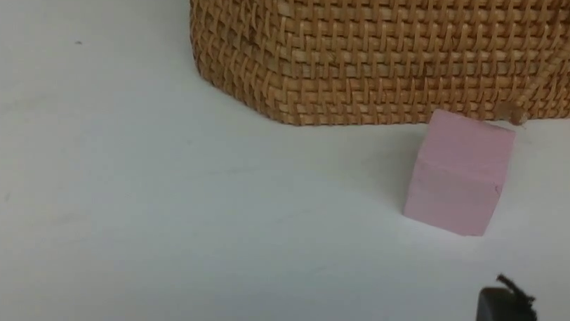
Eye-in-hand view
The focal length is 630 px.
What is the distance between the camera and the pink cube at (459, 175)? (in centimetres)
Roughly 24 centimetres
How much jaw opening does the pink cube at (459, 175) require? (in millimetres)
Roughly 34 millimetres
